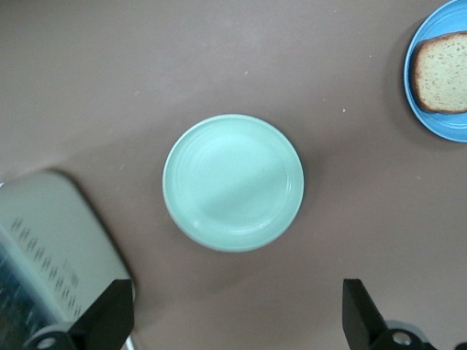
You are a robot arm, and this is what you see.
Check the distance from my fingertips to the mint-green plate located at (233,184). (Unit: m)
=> 0.358
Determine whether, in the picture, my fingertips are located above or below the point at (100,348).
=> above
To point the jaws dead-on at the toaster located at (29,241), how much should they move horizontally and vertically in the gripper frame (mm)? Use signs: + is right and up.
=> (-240, -53)
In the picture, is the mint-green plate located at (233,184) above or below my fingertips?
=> above
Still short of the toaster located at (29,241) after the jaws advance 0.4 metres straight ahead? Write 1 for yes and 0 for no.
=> 0
